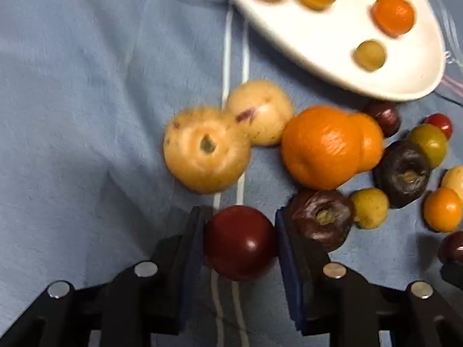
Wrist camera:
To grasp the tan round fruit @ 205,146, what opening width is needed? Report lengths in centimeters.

4.2 centimeters

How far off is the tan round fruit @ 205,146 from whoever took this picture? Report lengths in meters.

0.144 meters

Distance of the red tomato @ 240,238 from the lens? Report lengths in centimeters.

10.7 centimeters

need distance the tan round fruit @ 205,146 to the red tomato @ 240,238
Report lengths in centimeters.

5.3 centimeters

